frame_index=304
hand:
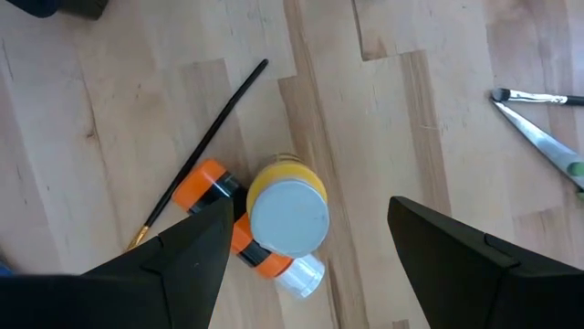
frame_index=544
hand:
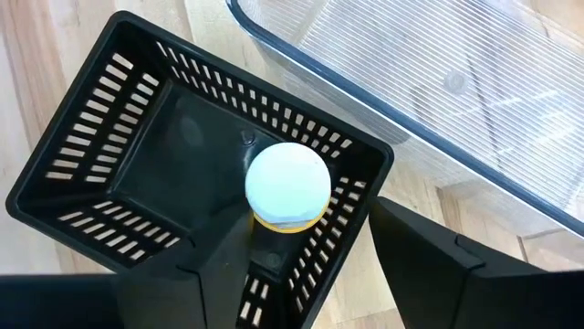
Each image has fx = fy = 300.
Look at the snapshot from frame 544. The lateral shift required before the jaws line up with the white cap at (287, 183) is 1.2 centimetres left.
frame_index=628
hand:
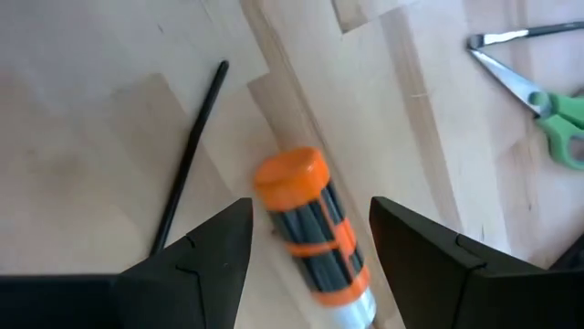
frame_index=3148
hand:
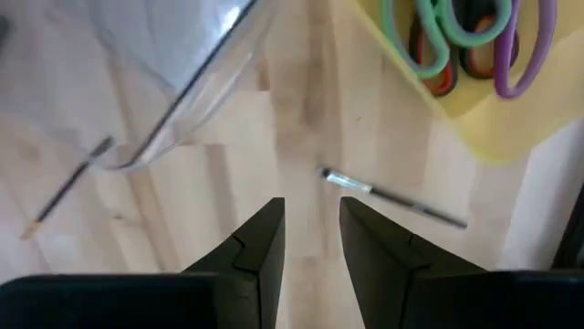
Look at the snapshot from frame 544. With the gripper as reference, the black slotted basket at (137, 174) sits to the left.
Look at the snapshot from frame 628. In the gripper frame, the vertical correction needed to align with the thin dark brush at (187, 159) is 1.0 centimetres up.
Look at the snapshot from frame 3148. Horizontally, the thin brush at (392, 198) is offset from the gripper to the right.
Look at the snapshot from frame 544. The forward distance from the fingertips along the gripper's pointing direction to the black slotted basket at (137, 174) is 8.2 centimetres.
